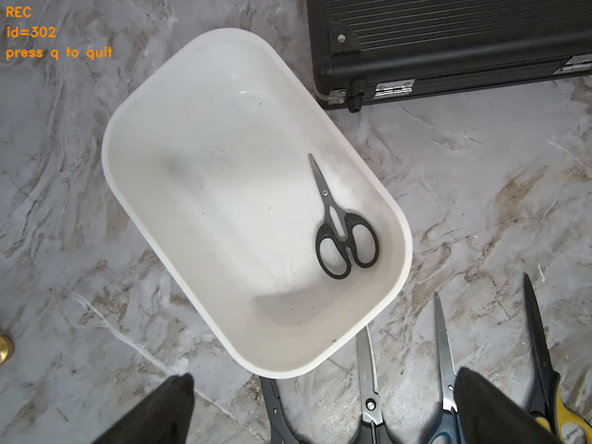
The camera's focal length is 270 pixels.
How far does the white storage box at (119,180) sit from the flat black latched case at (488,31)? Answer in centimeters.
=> 30.7 centimeters
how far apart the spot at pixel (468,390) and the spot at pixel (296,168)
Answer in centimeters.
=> 22.5 centimeters
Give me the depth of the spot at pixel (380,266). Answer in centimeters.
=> 24.0 centimeters
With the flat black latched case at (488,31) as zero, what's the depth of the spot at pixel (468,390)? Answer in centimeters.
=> -11.9 centimeters
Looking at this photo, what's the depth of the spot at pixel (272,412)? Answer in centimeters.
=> 26.0 centimeters
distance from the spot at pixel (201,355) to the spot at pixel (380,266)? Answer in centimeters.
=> 19.2 centimeters
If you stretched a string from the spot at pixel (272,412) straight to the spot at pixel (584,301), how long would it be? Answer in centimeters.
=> 30.9 centimeters
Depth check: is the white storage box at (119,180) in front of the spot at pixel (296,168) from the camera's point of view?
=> yes
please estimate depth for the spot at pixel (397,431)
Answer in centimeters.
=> 24.8 centimeters
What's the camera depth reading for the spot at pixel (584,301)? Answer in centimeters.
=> 22.8 centimeters
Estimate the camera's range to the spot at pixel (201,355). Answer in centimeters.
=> 28.0 centimeters
